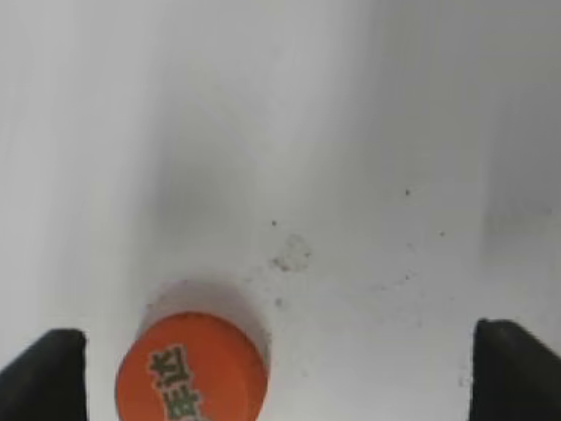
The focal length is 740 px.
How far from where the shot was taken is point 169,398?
0.498 ft

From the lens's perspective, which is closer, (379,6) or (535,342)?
(535,342)

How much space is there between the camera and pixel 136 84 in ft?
0.494

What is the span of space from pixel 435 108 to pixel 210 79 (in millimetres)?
44

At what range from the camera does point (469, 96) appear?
14.2 cm

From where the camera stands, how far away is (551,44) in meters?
0.138

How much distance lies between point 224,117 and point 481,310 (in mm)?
64

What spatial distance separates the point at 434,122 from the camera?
0.143 meters

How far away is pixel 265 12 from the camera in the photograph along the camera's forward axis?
145 millimetres

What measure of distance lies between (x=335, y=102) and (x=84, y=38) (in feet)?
0.170

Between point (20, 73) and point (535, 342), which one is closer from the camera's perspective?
point (535, 342)

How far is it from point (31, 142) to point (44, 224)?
1.7cm

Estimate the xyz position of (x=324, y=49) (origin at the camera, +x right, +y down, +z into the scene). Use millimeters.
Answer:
(9, -31, 144)

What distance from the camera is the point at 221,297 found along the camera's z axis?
0.506 feet

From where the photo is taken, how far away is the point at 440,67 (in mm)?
142

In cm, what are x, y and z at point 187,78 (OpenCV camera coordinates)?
(-1.8, -2.6, 14.9)

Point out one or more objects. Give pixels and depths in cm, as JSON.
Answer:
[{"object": "cap", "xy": [190, 389], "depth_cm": 15.1}]
